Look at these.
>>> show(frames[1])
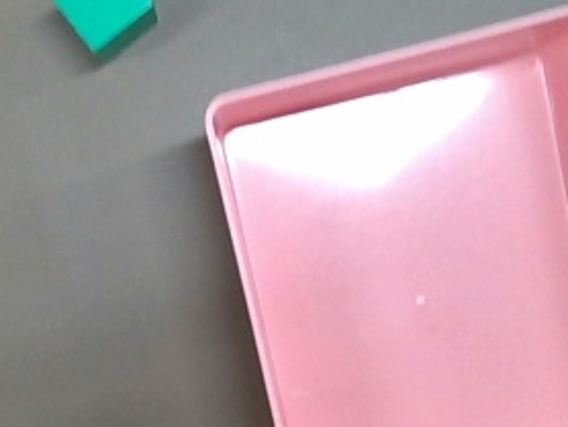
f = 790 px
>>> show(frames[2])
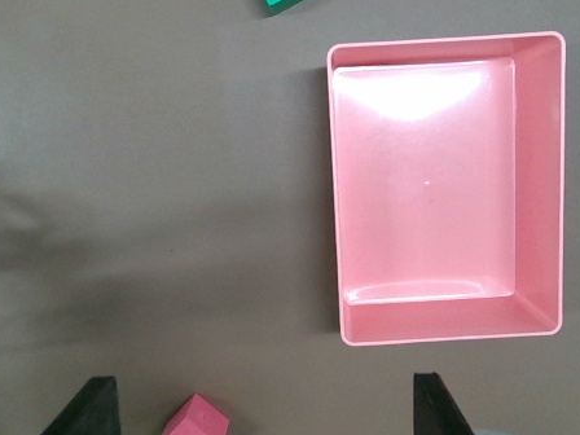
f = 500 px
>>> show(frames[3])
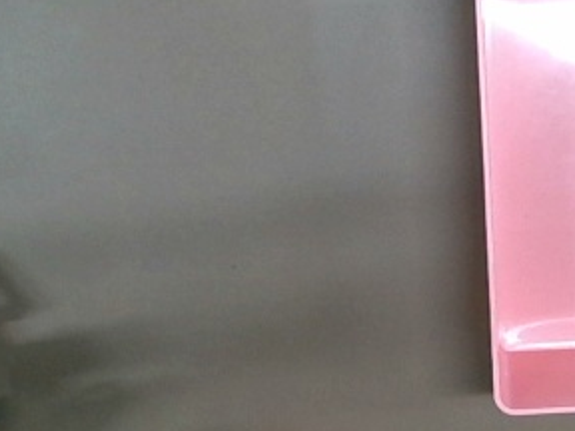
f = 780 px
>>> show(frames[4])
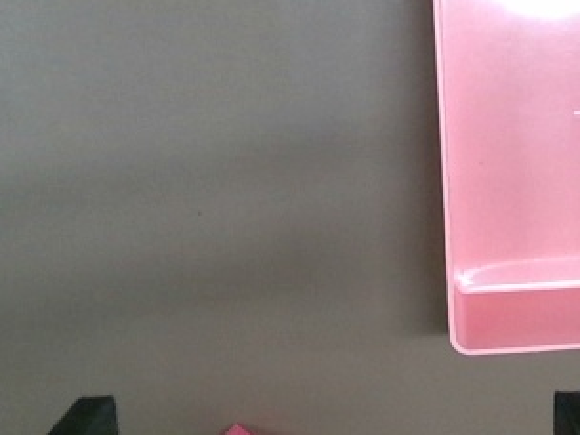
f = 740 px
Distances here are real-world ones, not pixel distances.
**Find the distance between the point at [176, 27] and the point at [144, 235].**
Approximately 18.3 centimetres

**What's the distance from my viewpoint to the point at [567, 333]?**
Approximately 55.8 centimetres

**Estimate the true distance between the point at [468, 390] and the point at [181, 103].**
Approximately 35.5 centimetres

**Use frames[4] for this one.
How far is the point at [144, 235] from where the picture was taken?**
Approximately 67.2 centimetres

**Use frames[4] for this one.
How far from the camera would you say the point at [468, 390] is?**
Approximately 66.4 centimetres

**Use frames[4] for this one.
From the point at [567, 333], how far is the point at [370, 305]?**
Approximately 17.3 centimetres

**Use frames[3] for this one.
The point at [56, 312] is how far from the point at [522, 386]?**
Approximately 39.3 centimetres

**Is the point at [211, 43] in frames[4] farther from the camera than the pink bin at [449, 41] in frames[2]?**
Yes

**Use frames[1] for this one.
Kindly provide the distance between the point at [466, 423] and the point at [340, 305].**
Approximately 12.6 centimetres

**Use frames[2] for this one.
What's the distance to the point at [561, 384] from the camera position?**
Approximately 65.9 centimetres

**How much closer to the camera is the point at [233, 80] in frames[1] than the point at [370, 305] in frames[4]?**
9.1 centimetres

